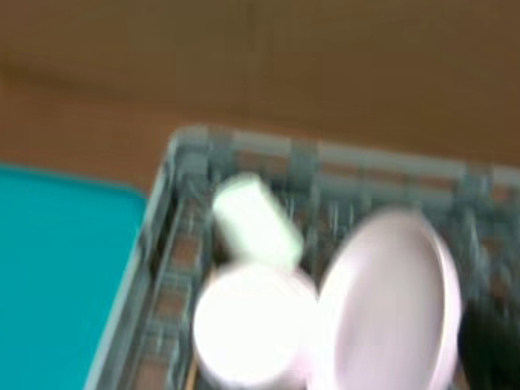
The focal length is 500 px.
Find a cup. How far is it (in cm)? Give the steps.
Location: (256, 221)
Opposite edges: (225, 247), (284, 209)
Apparent size = √((284 - 225)² + (247 - 209)²) = 70 px
Actual size ≈ 6.9 cm
Depth = focal length × actual size / apparent size = 500 × 6.9 / 70 = 49.3 cm
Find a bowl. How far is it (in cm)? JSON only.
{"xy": [256, 329], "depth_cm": 39.9}
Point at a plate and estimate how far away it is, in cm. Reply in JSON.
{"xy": [392, 306], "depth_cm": 39.8}
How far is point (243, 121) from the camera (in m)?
0.73
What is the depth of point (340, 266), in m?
0.46
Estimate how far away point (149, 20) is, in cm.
65.5
